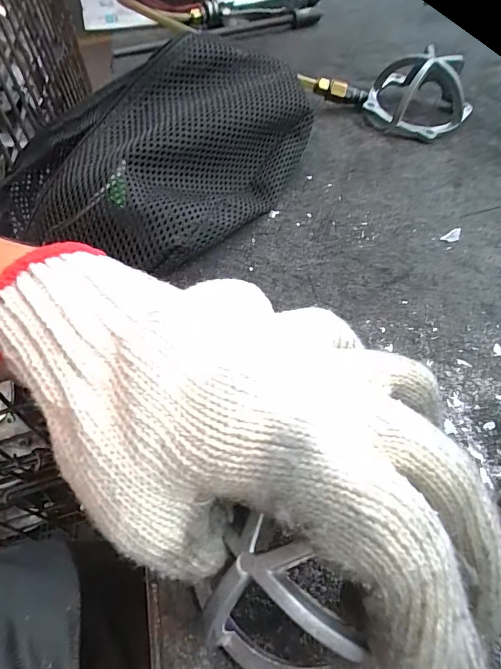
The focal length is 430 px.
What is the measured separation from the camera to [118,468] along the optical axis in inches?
4.30

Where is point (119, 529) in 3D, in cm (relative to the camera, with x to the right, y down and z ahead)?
(-3.5, 5.2, 11.3)

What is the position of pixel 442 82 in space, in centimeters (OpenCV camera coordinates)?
(17.1, -22.4, 38.0)

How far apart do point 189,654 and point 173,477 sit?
0.088 meters

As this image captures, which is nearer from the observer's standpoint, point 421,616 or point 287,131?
point 421,616

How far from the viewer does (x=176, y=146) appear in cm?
27.7

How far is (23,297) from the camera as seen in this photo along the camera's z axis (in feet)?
0.405

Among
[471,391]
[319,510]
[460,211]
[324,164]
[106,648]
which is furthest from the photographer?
[324,164]

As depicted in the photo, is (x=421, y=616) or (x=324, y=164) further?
(x=324, y=164)

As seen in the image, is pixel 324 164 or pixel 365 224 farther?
pixel 324 164

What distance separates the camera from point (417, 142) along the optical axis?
0.346 meters

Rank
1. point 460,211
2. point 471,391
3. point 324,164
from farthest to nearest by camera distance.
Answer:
point 324,164
point 460,211
point 471,391

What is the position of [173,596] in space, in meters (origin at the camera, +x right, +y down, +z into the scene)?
(-0.030, 0.100, 0.163)

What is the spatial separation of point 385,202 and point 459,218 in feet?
0.163

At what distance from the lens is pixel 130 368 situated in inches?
4.20

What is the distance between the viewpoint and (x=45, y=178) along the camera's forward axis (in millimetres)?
279

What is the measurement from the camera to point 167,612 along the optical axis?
160 millimetres

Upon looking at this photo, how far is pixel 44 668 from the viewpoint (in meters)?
0.234

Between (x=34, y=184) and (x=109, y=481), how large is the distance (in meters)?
0.243

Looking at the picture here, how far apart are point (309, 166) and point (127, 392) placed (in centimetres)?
28.4

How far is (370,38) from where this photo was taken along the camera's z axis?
47.5cm

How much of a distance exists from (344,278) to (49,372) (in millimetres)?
189

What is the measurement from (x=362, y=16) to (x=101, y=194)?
436mm
